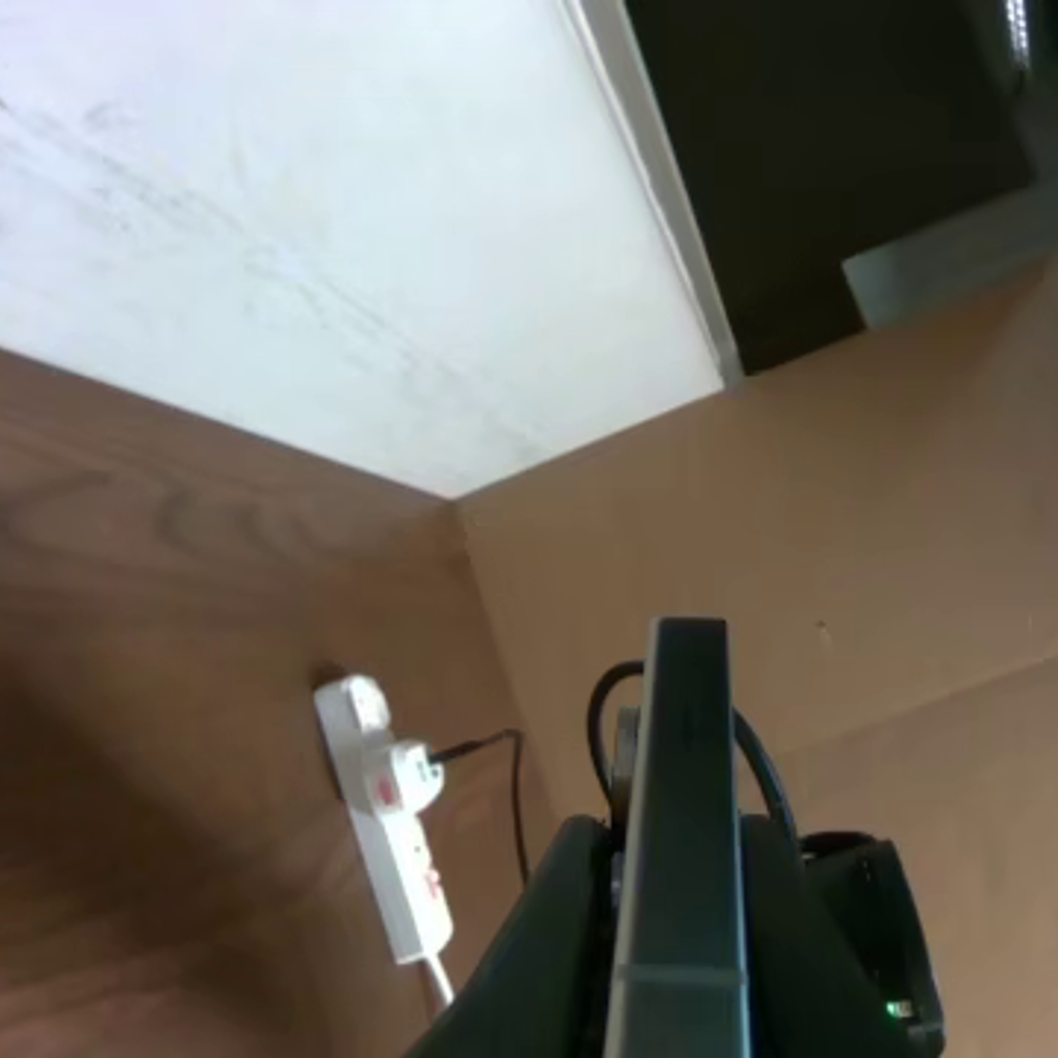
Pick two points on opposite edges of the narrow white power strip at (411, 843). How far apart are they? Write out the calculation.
Actual size ≈ 20.7 cm
Edges: (357, 677), (445, 945)
Size in the image = √((445 − 357)² + (945 − 677)²) = 282 px
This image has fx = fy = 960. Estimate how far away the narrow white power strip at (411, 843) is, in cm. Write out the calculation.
Distance = focal length × actual size ÷ size in the image = 960 × 20.7 ÷ 282 = 70.5 cm
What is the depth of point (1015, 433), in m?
1.024
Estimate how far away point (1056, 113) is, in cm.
78.6
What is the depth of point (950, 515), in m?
1.031
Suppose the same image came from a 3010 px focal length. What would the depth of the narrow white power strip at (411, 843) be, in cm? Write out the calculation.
Distance = focal length × actual size ÷ size in the image = 3010 × 20.7 ÷ 282 = 220.9 cm
